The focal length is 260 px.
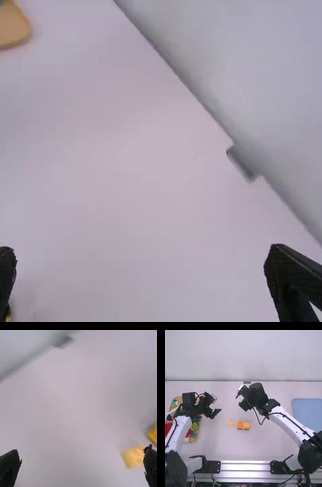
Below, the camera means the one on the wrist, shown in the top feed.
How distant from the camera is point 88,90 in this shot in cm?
40.0

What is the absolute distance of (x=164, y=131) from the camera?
0.422m

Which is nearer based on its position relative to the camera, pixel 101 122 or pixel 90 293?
pixel 90 293

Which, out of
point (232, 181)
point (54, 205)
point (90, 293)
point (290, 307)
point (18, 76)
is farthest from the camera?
point (232, 181)

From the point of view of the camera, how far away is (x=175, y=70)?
51.5 centimetres

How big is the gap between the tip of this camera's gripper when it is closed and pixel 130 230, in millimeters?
253

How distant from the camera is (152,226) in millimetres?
352

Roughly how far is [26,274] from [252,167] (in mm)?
378

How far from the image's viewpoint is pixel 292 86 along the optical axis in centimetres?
37.5

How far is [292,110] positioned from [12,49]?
0.424 metres

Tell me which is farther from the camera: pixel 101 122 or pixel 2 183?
pixel 101 122

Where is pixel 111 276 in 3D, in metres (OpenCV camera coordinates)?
(-0.060, 0.138, 0.308)

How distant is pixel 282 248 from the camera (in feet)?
0.292

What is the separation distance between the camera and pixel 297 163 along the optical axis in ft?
1.401

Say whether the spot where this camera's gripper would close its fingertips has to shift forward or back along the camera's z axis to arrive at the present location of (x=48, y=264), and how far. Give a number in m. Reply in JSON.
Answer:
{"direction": "forward", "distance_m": 0.194}

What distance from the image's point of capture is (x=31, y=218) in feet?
0.984

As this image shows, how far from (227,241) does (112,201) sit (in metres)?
0.176

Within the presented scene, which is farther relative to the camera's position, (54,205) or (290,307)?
(54,205)

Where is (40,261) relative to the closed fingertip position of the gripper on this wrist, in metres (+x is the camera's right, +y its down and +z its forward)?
(-0.130, 0.079, 0.192)

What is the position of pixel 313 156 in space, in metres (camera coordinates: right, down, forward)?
(0.223, -0.006, 0.403)

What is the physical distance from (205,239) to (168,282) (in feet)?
0.261

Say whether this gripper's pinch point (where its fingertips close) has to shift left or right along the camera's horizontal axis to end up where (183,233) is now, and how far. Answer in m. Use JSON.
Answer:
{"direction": "right", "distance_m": 0.037}

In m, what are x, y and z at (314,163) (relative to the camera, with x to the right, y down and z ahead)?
(0.227, 0.005, 0.407)

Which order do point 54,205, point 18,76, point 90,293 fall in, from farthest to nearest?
point 18,76 → point 54,205 → point 90,293

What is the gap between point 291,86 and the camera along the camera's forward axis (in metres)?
0.376

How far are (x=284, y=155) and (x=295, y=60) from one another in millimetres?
148

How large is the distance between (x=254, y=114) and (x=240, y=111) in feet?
0.083
